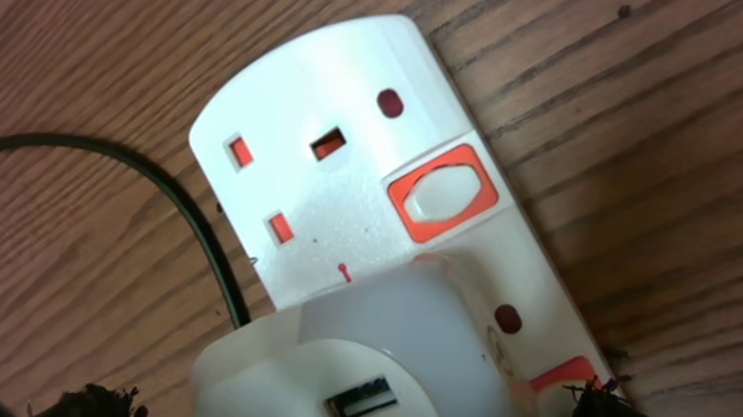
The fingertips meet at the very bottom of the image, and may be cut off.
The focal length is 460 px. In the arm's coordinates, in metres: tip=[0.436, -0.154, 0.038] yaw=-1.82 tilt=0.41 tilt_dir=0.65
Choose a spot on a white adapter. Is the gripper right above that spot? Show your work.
White adapter: at (371, 347)
Where the gripper would land: (351, 412)
Error right in the picture ≈ 0.009 m
Error up in the picture ≈ 0.021 m
Picture right, in the arm's axes = (cos(yaw), sin(yaw)) = (cos(-1.82), sin(-1.82)) = (-0.247, -0.969)
Picture up, in the arm's axes = (-sin(yaw), cos(yaw)) = (0.969, -0.247)
Move = error right × picture right + error up × picture up = 0.009 × (-0.247, -0.969) + 0.021 × (0.969, -0.247) = (0.018, -0.014) m
Target = tip + move = (0.436, -0.154) + (0.018, -0.014) = (0.454, -0.168) m
Distance to move = √(0.018² + (-0.014)²) = 0.023 m
Lined up (within 0.02 m)? 0.023 ≥ 0.02, so no
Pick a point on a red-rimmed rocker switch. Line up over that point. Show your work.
Red-rimmed rocker switch: at (440, 193)
Where the gripper would land: (351, 412)
Error right in the picture ≈ 0.014 m
Error up in the picture ≈ 0.044 m
Picture right, in the arm's axes = (cos(yaw), sin(yaw)) = (cos(-1.82), sin(-1.82)) = (-0.247, -0.969)
Picture up, in the arm's axes = (-sin(yaw), cos(yaw)) = (0.969, -0.247)
Move = error right × picture right + error up × picture up = 0.014 × (-0.247, -0.969) + 0.044 × (0.969, -0.247) = (0.039, -0.024) m
Target = tip + move = (0.436, -0.154) + (0.039, -0.024) = (0.475, -0.178) m
Distance to move = √(0.039² + (-0.024)²) = 0.046 m
Lined up before the move (within 0.02 m)? 0.046 ≥ 0.02, so no
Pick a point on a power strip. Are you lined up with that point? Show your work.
Power strip: at (330, 92)
Where the gripper would land: (351, 412)
Error right in the picture ≈ -0.012 m
Error up in the picture ≈ 0.067 m
Picture right, in the arm's axes = (cos(yaw), sin(yaw)) = (cos(-1.82), sin(-1.82)) = (-0.247, -0.969)
Picture up, in the arm's axes = (-sin(yaw), cos(yaw)) = (0.969, -0.247)
Move = error right × picture right + error up × picture up = -0.012 × (-0.247, -0.969) + 0.067 × (0.969, -0.247) = (0.068, -0.005) m
Target = tip + move = (0.436, -0.154) + (0.068, -0.005) = (0.504, -0.159) m
Distance to move = √(0.068² + (-0.005)²) = 0.068 m
Lined up (within 0.02 m)? 0.068 ≥ 0.02, so no
